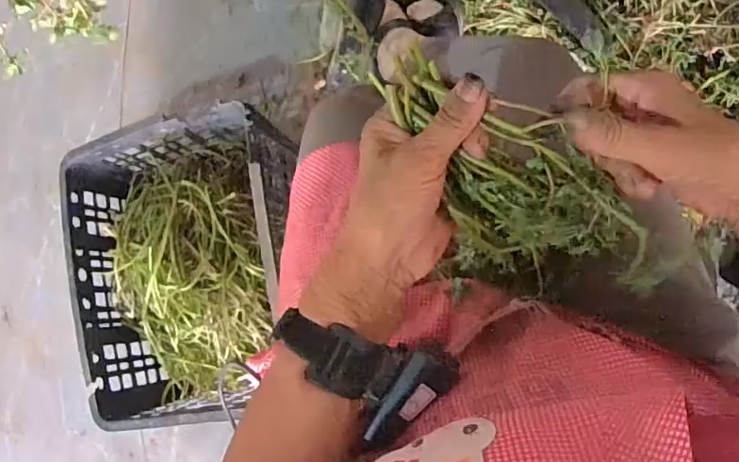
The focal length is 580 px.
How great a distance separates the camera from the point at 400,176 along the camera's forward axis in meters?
0.308

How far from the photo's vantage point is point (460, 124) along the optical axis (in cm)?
30.4

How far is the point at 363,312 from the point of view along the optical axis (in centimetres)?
32.0

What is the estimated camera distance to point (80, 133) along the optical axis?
4.023 ft

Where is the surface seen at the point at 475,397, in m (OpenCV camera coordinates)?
(0.058, 0.095, 0.315)

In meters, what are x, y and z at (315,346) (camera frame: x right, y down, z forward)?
(-0.030, 0.063, 0.312)

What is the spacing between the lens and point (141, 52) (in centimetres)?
123.3

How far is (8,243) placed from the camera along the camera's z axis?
1.283 m

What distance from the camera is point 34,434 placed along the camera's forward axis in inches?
44.48

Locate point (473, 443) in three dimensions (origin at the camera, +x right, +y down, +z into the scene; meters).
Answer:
(0.046, 0.100, 0.255)

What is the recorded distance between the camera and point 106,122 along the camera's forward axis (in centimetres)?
120.5

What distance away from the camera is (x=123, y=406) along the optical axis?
0.838 metres
